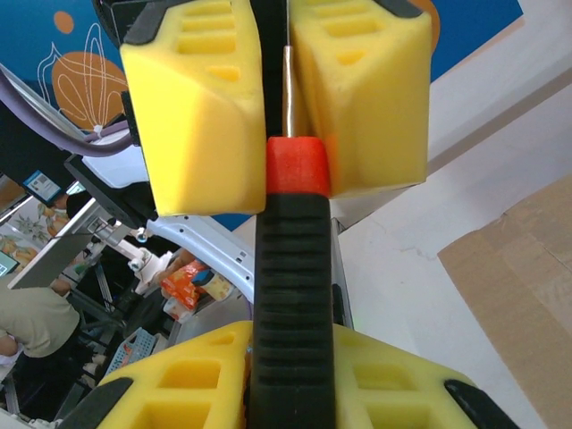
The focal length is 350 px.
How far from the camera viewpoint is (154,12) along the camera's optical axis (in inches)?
3.01

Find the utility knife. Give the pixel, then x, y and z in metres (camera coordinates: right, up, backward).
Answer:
(290, 268), at (0.001, -0.010, -0.063)

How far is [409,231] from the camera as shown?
2.025 feet

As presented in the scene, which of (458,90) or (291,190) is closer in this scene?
(291,190)

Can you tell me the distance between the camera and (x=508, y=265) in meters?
0.26

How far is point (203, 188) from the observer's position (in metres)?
0.06

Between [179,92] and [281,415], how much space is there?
0.181ft

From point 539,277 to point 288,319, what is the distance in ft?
0.80

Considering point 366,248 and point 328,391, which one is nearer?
point 328,391

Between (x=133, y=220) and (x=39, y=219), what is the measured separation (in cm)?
398.6

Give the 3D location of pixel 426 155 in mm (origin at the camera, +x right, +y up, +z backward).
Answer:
(26, 11, -65)

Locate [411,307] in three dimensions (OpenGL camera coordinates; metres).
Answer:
(0.183, -0.133, -0.503)

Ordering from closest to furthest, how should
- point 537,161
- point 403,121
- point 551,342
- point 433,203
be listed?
point 403,121
point 551,342
point 537,161
point 433,203

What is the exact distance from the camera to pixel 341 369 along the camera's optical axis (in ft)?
0.22

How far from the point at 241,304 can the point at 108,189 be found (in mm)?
508

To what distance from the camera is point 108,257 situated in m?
3.42

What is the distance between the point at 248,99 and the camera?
0.05 meters

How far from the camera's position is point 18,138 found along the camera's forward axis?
2.668 ft
